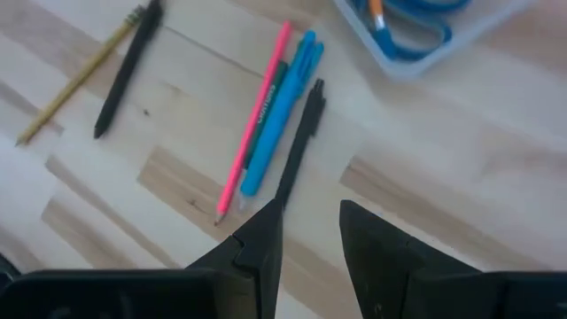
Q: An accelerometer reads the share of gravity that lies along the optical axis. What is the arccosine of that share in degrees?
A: 15°
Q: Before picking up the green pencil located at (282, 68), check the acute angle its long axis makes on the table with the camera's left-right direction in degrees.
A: 69°
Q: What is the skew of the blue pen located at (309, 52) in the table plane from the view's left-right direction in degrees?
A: 64°
